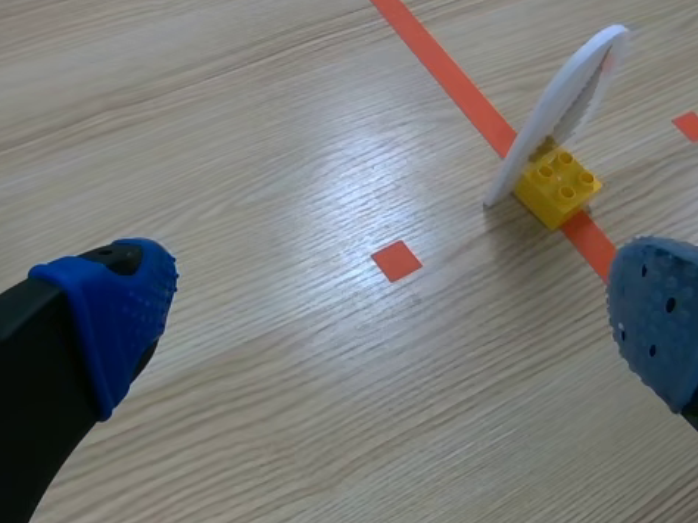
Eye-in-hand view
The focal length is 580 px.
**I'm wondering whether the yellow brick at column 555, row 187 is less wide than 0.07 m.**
Yep.

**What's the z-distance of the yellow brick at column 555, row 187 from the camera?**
30.6 cm.

